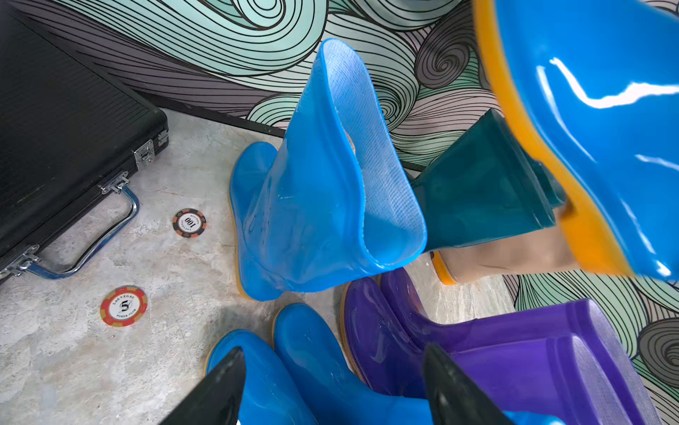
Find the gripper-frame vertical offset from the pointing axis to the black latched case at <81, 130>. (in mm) 50mm up
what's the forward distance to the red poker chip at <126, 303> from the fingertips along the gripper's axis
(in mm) 135mm
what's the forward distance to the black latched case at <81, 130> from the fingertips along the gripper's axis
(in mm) 208mm
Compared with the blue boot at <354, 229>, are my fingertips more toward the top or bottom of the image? bottom
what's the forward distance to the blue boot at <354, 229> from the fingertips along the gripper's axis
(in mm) 54mm
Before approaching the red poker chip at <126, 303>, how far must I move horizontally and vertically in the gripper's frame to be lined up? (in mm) 234mm left and 113mm down
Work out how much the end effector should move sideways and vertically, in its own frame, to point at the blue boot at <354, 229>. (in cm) 1.1cm right and 2.2cm up
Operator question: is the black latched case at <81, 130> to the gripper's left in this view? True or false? true
